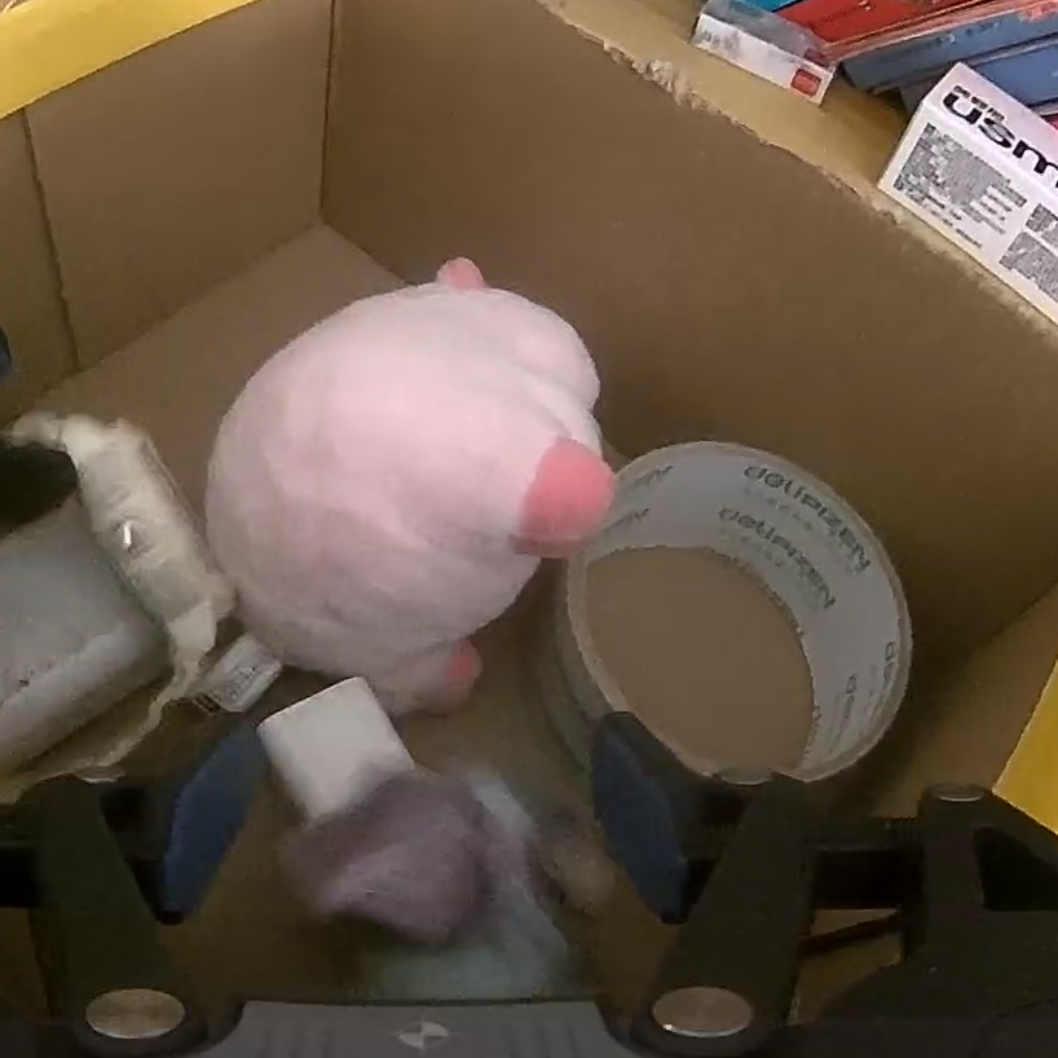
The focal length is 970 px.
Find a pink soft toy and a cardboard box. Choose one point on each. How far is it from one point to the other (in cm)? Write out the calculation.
Pink soft toy: pixel (395, 474), depth ≈ 16.7 cm
Cardboard box: pixel (215, 140), depth ≈ 23.8 cm
Gap in the image plane ≈ 10.3 cm
Depth gap = 23.8 - 16.7 = 7.1 cm
Distance = sqrt(gap in the image plane^2 + depth gap^2) = sqrt(10.3^2 + 7.1^2) = 12.5 cm
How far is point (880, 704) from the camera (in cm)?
18.5
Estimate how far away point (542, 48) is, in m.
0.20
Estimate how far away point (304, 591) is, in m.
0.18
